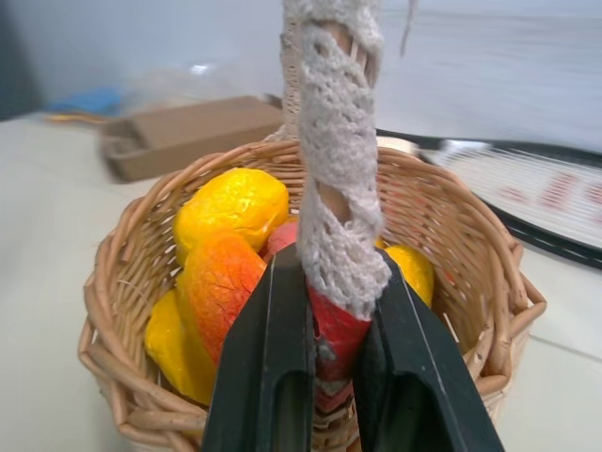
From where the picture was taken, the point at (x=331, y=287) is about 6.3 centimetres away.
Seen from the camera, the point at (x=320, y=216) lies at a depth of 6.3 centimetres.
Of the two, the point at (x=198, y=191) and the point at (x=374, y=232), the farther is the point at (x=198, y=191).
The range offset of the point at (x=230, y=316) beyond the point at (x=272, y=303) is 7.8 centimetres.
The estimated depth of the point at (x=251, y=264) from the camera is 16.3 centimetres.
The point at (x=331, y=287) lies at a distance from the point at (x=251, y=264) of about 10.3 centimetres.
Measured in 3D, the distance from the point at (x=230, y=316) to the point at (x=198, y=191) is 10.2 centimetres.
